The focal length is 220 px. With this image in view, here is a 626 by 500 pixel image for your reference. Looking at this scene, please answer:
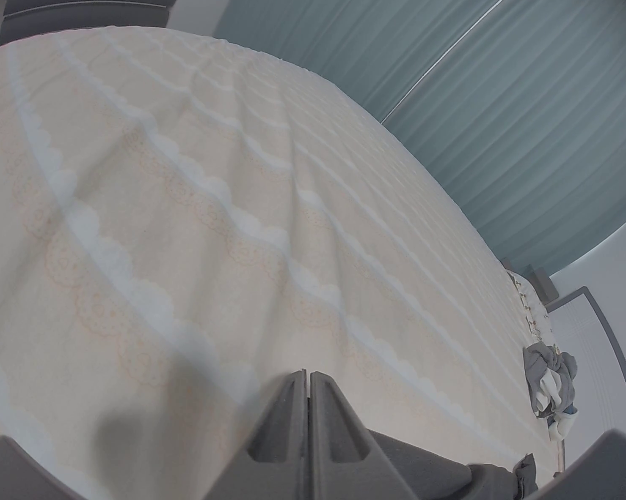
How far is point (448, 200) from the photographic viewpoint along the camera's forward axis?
2.746ft

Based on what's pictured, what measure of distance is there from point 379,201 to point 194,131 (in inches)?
9.42

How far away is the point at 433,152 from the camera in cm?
125.3

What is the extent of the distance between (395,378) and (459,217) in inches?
33.73

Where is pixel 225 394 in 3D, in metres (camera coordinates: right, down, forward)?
(-0.037, 0.060, 0.077)

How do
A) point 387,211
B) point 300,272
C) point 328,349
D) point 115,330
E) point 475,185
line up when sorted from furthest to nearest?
point 475,185
point 387,211
point 300,272
point 328,349
point 115,330

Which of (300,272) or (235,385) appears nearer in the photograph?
(235,385)

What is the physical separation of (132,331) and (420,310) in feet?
0.76

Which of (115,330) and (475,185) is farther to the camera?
(475,185)

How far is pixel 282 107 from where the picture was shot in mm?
300

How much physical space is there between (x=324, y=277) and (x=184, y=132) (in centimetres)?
16.1

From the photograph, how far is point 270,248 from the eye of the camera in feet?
0.45

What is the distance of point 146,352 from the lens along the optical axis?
6.9cm

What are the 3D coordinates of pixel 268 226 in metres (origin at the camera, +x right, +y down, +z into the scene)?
(-0.029, -0.016, 0.146)

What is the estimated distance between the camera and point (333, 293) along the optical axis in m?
0.15

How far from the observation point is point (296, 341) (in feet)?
0.37

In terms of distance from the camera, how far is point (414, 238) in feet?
1.01

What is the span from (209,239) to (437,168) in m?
1.56

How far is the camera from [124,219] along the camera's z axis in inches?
3.59

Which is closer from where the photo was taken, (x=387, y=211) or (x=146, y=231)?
(x=146, y=231)

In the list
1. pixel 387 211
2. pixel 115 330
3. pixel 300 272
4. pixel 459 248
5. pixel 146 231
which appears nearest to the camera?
pixel 115 330

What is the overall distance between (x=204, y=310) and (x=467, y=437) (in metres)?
0.26

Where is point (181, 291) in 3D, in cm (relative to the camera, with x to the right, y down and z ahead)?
(-6.1, 1.9, 9.2)
